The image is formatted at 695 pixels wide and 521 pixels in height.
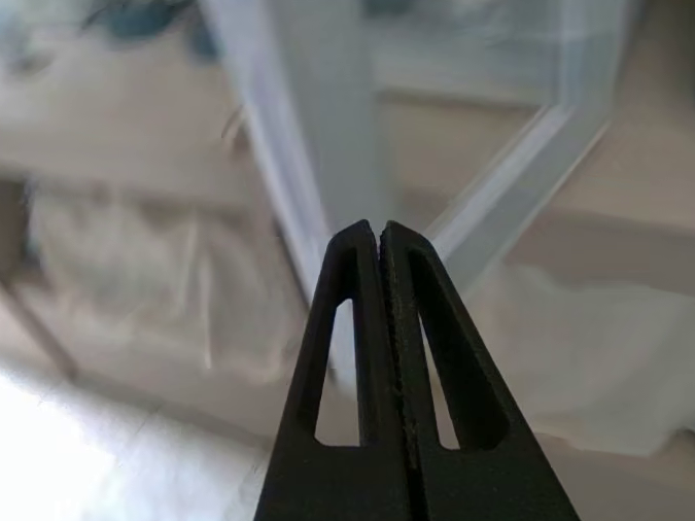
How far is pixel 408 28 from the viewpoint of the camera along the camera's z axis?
795 millimetres

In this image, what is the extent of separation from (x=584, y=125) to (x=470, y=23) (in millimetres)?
171

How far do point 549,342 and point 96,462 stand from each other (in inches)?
46.76

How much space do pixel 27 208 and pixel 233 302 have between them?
647mm

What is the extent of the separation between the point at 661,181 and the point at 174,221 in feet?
2.736

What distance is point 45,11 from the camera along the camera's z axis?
1.142 m

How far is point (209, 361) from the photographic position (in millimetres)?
1240

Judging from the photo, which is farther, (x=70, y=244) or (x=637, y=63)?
(x=70, y=244)

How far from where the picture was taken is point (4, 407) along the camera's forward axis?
177.8 cm

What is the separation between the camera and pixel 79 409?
1719 mm

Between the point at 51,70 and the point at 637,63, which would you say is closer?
the point at 637,63

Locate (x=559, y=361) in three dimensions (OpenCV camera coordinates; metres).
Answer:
(0.296, 0.142, 0.939)

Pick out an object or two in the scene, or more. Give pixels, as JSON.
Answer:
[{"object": "open door", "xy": [320, 112]}]

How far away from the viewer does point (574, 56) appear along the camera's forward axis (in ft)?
1.987

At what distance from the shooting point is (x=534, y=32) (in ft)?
2.328

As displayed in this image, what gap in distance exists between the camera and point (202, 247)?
1.177 meters

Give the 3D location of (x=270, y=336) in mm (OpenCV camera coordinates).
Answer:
(-140, 136, 1194)

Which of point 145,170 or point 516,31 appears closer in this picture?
point 516,31
